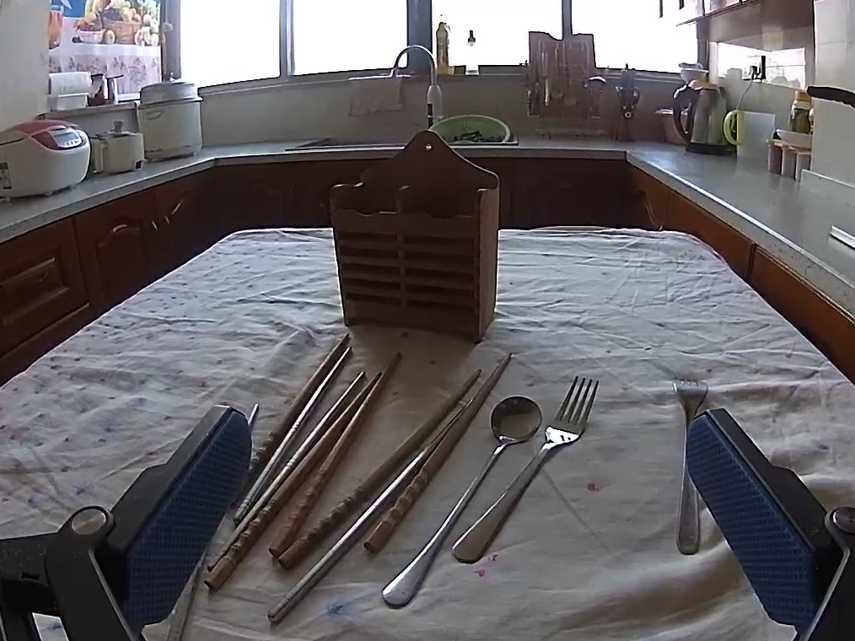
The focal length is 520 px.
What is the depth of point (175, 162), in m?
1.637
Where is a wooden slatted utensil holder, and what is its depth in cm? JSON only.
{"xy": [416, 230], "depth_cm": 46.1}
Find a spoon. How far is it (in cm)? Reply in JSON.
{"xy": [514, 417], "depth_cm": 35.3}
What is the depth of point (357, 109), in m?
2.133
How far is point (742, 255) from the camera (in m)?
0.752
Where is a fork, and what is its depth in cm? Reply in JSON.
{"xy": [571, 420], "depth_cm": 35.2}
